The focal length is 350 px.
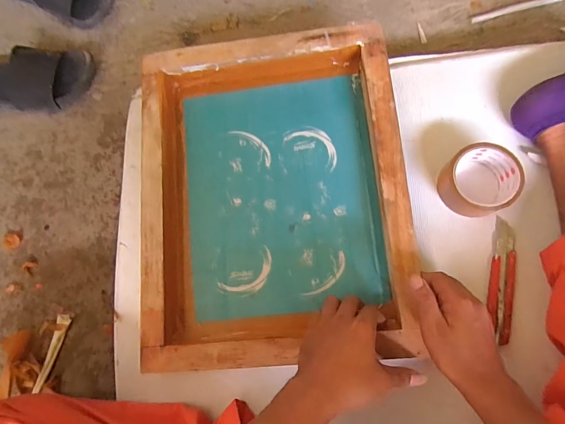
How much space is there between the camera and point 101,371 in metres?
0.572

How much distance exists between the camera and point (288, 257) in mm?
513

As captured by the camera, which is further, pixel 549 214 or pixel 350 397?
pixel 549 214

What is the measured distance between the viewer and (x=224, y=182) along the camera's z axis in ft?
1.756

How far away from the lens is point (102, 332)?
0.575 metres

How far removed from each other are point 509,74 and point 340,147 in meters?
0.263

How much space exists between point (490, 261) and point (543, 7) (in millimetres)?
468

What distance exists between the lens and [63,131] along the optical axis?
64.9 cm

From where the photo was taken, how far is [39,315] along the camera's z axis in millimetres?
591

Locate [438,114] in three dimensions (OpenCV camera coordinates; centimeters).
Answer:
(23.2, -14.5, 52.4)

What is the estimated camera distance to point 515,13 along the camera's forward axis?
24.00 inches

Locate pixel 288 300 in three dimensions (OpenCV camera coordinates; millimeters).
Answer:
(8, 126, 499)

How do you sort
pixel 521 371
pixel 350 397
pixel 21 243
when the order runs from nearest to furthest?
pixel 350 397, pixel 521 371, pixel 21 243

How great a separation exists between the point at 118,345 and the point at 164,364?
11.2 centimetres

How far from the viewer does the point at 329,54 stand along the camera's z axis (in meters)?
0.525

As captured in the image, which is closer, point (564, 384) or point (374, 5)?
point (564, 384)

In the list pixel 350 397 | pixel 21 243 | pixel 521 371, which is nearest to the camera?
pixel 350 397

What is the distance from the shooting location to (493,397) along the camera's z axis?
33.3 centimetres

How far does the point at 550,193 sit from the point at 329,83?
13.55 inches

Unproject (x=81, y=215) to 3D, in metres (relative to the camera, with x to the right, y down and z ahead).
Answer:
(-0.354, 0.007, 0.621)

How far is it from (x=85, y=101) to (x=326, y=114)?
17.66 inches

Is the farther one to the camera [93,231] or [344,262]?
[93,231]

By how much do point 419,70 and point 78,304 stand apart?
2.178 feet
